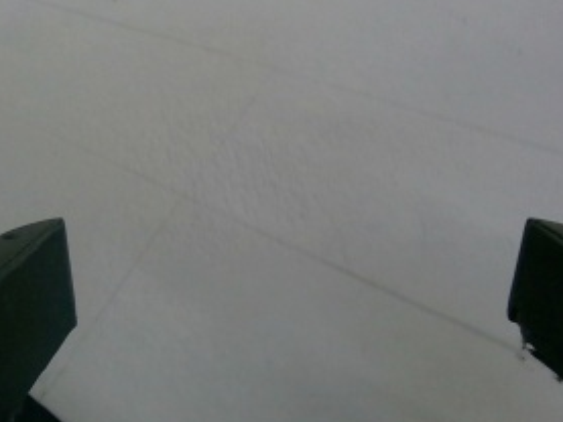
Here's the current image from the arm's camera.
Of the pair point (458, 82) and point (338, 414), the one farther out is point (458, 82).
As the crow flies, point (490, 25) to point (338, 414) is 22 cm.
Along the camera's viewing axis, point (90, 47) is 28 cm out.
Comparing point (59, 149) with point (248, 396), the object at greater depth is point (59, 149).
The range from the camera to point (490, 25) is 25 cm.
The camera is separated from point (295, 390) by 17 cm.
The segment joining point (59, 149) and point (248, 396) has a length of 17 cm.
